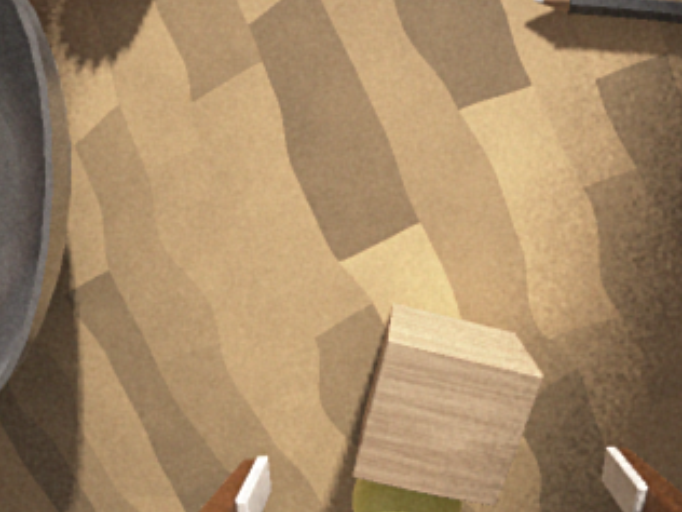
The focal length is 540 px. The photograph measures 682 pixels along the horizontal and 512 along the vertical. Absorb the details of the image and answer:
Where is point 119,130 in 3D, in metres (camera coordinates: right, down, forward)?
(-0.087, -0.048, 0.194)

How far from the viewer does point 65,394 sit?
21.4cm

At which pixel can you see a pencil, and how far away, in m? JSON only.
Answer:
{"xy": [648, 9], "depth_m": 0.155}

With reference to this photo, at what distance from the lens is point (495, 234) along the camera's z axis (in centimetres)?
18.2

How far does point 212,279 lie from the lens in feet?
0.647

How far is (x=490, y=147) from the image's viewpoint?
17.8 centimetres

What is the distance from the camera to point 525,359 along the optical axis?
0.505 feet

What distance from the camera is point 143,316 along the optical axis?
0.203 metres

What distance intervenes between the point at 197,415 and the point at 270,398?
0.109ft

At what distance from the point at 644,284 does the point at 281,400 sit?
5.68 inches

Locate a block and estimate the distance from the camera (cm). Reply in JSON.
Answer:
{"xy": [445, 407], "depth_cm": 14.6}

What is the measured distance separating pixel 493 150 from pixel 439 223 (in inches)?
1.25

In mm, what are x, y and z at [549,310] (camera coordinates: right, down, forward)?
(75, 19, 183)

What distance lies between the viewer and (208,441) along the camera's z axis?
0.207 metres

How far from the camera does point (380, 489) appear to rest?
0.166 meters

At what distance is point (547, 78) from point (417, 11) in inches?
2.02
